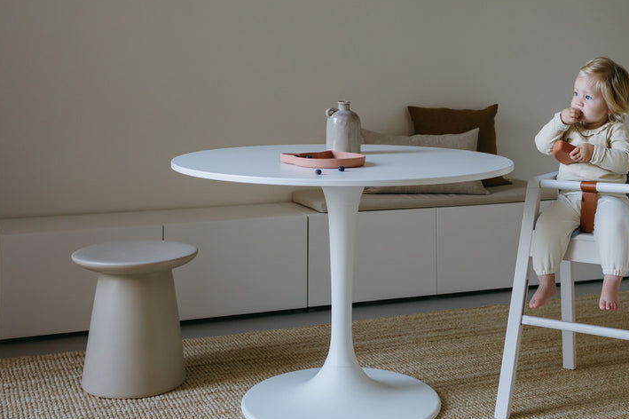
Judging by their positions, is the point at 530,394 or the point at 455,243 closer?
the point at 530,394

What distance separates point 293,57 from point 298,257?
1.02 m

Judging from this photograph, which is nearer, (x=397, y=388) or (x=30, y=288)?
(x=397, y=388)

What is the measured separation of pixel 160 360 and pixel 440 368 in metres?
0.91

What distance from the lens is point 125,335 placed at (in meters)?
2.54

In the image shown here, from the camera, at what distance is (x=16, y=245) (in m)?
3.17

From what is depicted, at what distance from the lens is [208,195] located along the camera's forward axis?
3888 mm

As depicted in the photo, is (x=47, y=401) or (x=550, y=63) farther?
(x=550, y=63)

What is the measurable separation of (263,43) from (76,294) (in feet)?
4.73

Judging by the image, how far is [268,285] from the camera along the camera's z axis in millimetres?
3496

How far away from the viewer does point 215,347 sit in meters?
3.06

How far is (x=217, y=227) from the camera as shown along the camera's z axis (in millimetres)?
3435

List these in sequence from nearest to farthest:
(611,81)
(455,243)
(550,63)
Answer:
(611,81) → (455,243) → (550,63)

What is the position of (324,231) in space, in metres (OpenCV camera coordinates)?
(0.04, 0.09, 3.55)

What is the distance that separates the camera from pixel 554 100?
4.49 m

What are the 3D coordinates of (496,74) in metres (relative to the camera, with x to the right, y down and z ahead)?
(0.97, -0.72, 4.35)

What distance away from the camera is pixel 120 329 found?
2.54 meters

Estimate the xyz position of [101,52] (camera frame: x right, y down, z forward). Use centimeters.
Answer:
(-93, -68, 363)

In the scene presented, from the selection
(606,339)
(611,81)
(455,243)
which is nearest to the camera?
(611,81)

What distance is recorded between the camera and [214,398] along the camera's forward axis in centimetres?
253

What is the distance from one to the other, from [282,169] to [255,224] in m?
1.32

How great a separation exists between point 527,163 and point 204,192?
1774 millimetres

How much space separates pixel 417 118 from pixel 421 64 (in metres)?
0.31
